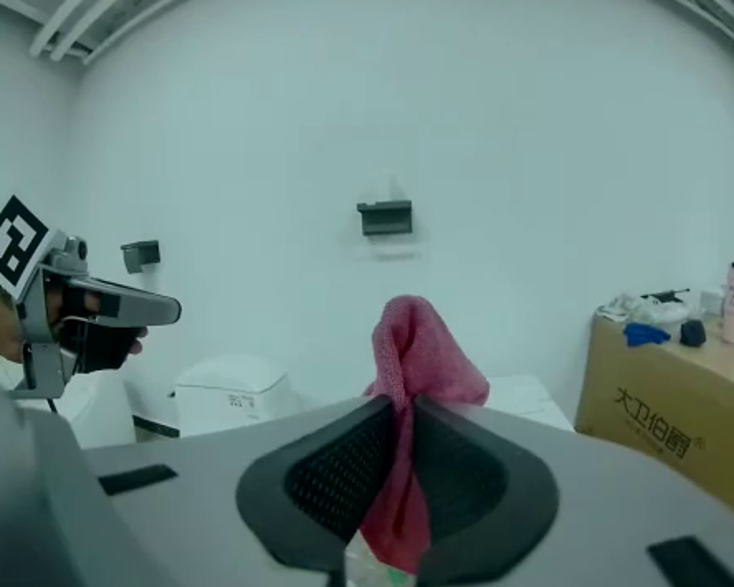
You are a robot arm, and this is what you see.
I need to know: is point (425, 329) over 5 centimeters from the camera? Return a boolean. true
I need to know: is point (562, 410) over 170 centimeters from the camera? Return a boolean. false
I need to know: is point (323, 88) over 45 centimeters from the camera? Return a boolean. true
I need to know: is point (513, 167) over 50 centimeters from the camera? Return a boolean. true
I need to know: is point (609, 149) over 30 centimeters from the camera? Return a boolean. true
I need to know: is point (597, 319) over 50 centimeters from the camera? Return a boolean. true
